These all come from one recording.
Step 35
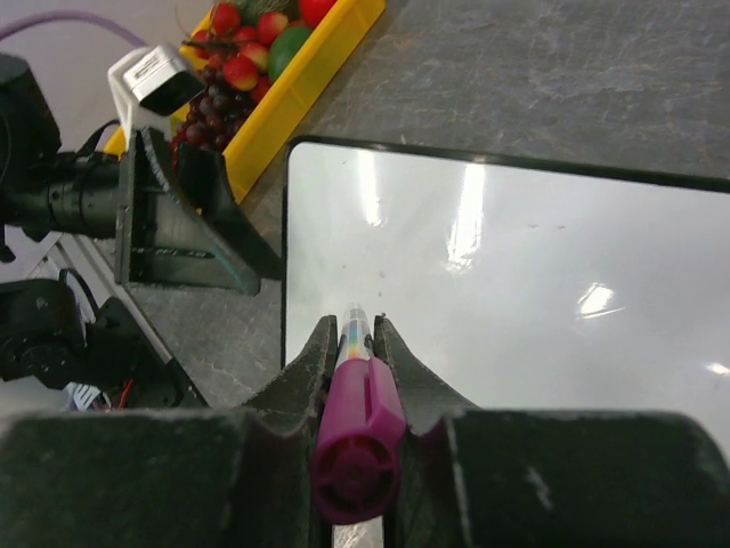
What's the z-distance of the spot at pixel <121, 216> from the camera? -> The spot at pixel <121, 216> sits about 27.5cm away.
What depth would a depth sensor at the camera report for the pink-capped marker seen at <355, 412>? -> I'd say 7.5cm.
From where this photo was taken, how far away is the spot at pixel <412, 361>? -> Maybe 10.5cm.
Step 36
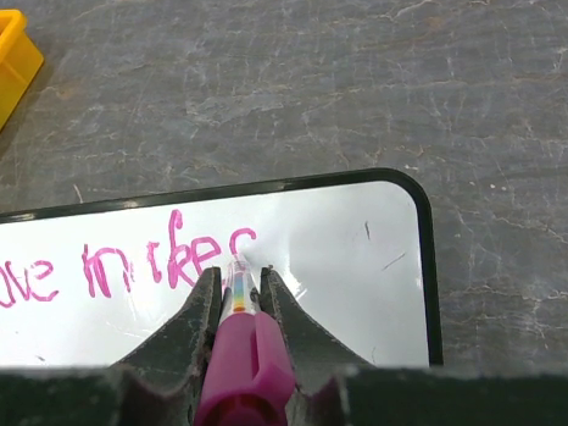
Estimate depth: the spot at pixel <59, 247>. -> I'd estimate 23.9cm.
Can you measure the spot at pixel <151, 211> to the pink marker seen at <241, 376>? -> Approximately 16.4cm.
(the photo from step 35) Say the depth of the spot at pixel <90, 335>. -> 44.1cm from the camera.
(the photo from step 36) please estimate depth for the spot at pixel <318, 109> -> About 41.5cm from the camera.
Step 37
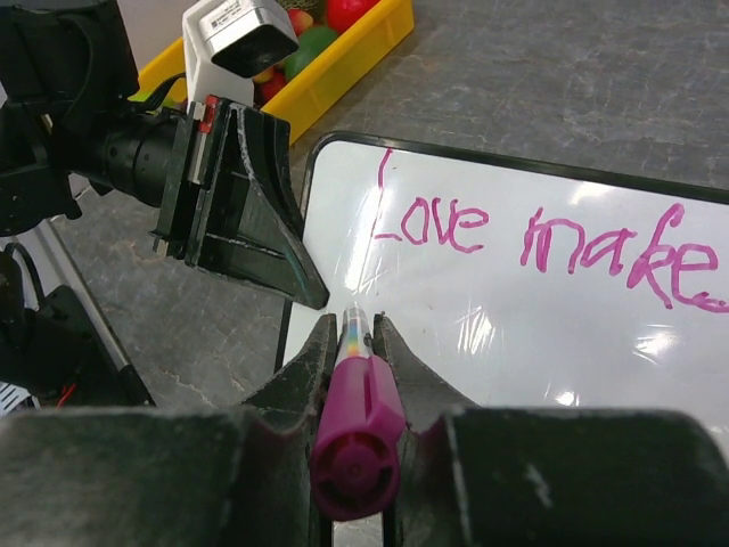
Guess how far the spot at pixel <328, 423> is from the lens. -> I'd say 7.4cm.
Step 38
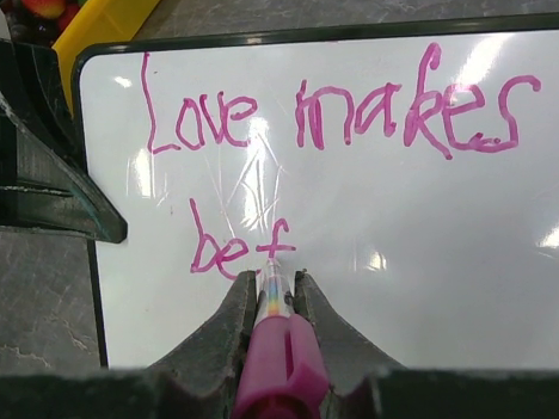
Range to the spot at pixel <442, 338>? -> Somewhere near 19.5cm.
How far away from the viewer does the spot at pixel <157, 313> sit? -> The camera is 26.0cm from the spot at pixel <157, 313>.
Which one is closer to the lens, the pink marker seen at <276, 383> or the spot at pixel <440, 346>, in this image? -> It looks like the pink marker seen at <276, 383> is nearer.
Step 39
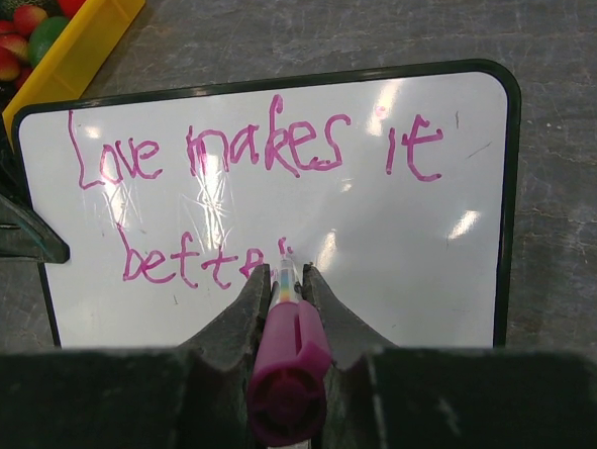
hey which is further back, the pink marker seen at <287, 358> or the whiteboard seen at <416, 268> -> The whiteboard is the farther one.
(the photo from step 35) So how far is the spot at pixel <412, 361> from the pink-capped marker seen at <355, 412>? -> Straight line: 3.3cm.
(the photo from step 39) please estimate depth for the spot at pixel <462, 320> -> Depth: 20.2cm.
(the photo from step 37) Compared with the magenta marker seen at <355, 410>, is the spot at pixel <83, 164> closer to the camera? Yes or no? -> no
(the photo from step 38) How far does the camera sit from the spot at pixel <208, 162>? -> Depth: 22.6cm.
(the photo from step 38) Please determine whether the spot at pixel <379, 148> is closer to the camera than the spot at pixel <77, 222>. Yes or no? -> yes
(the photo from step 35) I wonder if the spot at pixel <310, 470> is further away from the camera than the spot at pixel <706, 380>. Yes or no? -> no
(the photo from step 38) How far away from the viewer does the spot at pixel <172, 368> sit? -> That's 7.8cm.
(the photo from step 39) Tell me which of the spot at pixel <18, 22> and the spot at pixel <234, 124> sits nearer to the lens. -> The spot at pixel <234, 124> is the nearer one.
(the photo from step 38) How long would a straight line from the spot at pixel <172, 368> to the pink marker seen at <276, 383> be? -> Around 1.8cm.
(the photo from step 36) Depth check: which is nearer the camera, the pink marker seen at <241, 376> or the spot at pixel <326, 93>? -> The pink marker seen at <241, 376>, by the look of it.
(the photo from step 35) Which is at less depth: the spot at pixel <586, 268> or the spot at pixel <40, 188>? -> The spot at pixel <586, 268>.
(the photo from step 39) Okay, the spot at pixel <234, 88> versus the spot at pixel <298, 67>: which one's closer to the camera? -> The nearer one is the spot at pixel <234, 88>.
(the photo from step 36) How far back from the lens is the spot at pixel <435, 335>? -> I'd say 21.0cm.
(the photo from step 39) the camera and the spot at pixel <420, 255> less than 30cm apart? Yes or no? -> yes
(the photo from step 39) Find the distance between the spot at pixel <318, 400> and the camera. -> 6.7cm or so.
